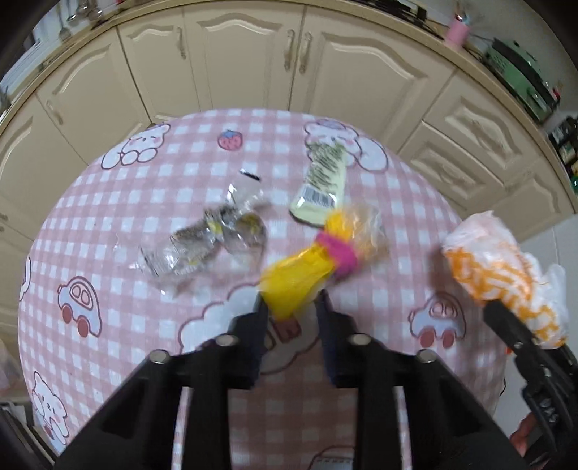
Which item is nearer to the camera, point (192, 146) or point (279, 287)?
point (279, 287)

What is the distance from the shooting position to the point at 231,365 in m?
0.07

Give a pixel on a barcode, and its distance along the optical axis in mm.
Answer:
[318, 196], 162 mm

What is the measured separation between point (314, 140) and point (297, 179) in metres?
0.05

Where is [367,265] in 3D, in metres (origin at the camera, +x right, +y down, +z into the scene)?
(0.053, 0.017, 0.150)

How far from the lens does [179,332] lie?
0.400ft

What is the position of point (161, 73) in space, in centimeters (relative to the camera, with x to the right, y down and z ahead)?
(-53.7, -69.6, 60.3)

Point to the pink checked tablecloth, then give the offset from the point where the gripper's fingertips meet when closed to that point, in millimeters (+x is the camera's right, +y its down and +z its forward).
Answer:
(108, 217), offset (-151, -55, 8)

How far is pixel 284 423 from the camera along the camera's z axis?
11.0 cm

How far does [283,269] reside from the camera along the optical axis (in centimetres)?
11.6

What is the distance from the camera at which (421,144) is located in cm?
57.7

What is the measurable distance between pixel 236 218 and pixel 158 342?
98 millimetres

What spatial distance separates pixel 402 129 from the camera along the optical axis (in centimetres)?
56.6

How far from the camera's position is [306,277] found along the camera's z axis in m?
0.11

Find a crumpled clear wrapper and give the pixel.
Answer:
[206,242]

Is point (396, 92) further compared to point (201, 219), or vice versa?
point (396, 92)

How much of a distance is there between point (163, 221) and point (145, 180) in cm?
4.7

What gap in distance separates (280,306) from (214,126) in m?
0.17

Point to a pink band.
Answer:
[341,253]

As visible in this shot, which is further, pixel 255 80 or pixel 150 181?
pixel 255 80

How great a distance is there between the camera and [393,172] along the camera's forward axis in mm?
179
